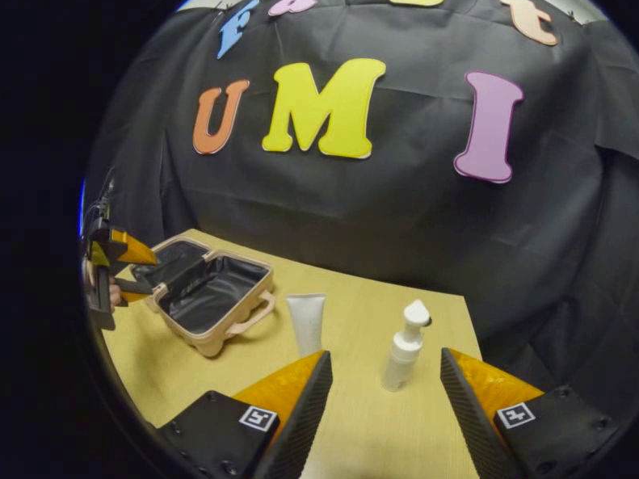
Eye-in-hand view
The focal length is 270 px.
### I'm wondering how far the white tube near (306, 322) is from the white pump bottle near (405, 348). Roughly is fine. Reply in plain English.
It's about 157 mm.

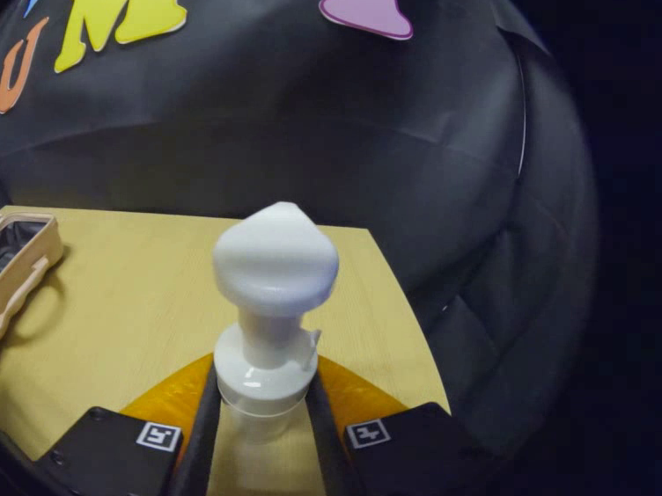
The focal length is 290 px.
### I'm wondering how far pixel (390, 388) is from pixel (143, 301). Roughly is fine. Reply in plain English.
It's about 313 mm.

